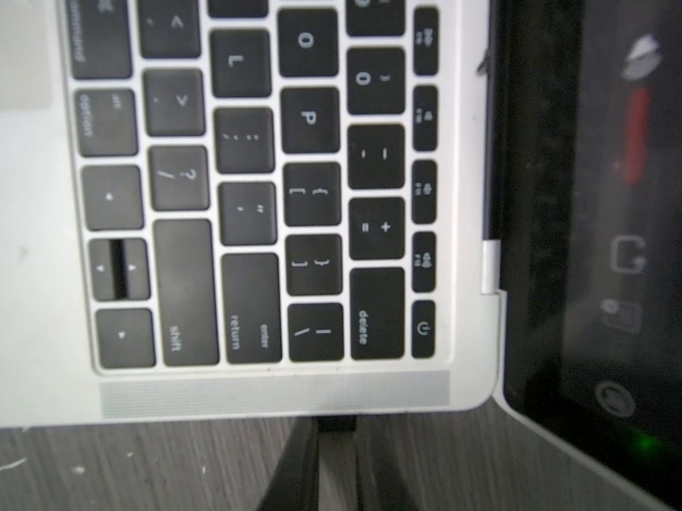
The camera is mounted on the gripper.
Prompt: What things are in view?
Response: Laptop, grey table, gripper fingers, small black piece at the laptop's edge

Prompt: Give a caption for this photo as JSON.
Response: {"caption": "A gripper near the side of an open silver laptop with black keys"}

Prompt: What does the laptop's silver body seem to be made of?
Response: Metal, probably aluminium

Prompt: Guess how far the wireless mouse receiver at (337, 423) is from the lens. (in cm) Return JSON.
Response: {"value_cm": 9.2}

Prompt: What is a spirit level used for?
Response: A spirit level is used to check whether a surface is level or upright.

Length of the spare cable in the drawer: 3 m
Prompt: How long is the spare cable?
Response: The spare cable is 3 m long.

